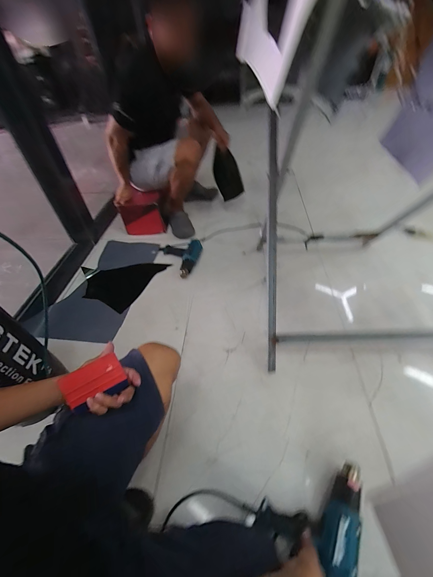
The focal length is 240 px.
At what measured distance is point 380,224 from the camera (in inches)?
43.34

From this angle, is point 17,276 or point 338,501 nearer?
point 338,501

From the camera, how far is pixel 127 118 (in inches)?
40.44

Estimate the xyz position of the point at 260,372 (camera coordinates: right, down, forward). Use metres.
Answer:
(0.147, 0.280, 0.812)

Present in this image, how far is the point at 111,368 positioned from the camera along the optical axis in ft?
1.435

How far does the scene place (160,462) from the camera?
0.667 m

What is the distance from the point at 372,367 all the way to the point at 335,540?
17.78 inches

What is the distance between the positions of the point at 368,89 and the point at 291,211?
2.262 feet

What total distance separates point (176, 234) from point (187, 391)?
34.20 inches

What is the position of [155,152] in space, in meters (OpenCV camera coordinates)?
(-0.294, -0.658, 1.182)

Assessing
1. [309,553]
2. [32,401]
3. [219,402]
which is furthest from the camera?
[219,402]

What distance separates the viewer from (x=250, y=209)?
56.89 inches

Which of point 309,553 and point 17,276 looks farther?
point 17,276

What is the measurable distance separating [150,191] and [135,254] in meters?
0.363

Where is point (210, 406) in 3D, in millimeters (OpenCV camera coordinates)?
(-19, 367, 761)

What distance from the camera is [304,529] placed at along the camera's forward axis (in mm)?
520

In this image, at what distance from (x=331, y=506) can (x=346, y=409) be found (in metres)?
0.247

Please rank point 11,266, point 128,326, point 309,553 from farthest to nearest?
point 11,266 > point 128,326 > point 309,553

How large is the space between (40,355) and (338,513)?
83.7 centimetres

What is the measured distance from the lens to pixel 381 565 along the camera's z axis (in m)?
0.504

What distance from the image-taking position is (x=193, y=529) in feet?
1.609

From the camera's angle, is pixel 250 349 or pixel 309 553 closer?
pixel 309 553

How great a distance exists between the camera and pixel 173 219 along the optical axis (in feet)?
4.418
